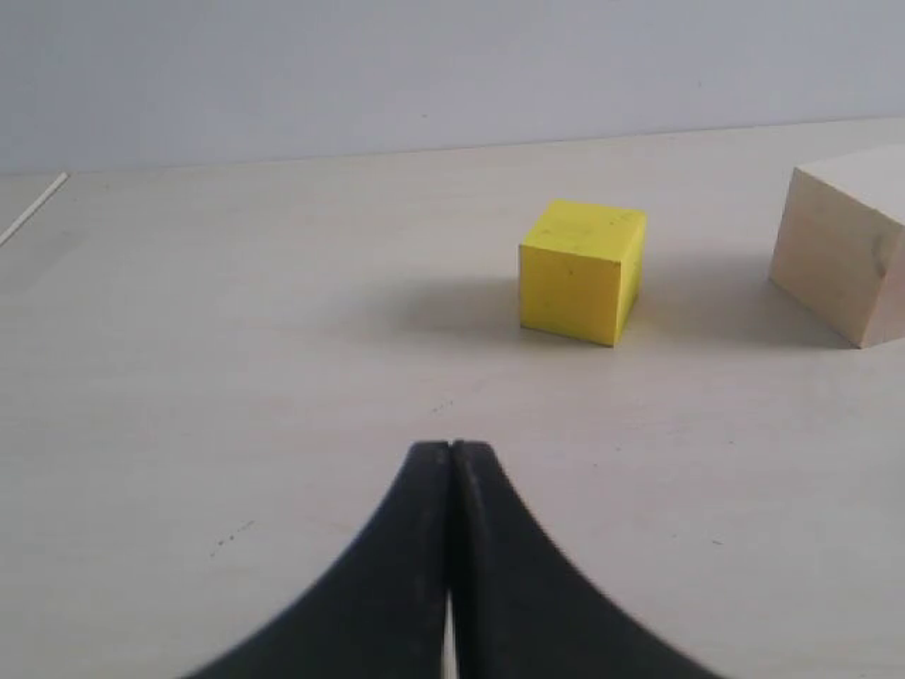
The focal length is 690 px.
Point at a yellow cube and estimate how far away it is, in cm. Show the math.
Location: (580, 270)
Edge pixels: (571, 337), (587, 204)
Span in the image = √((587 − 571)² + (337 − 204)²) = 134 px
Physical span ≈ 8.2 cm
Depth = focal length × physical span / span in the image = 690 × 8.2 / 134 = 42.2 cm
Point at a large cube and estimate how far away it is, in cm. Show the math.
Location: (847, 248)
Edge pixels: (837, 157), (837, 331)
Span in the image = 331 − 157 = 174 px
Physical span ≈ 10.2 cm
Depth = focal length × physical span / span in the image = 690 × 10.2 / 174 = 40.4 cm
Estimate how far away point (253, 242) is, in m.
0.540
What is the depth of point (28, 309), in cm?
48.5
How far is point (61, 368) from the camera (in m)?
0.428
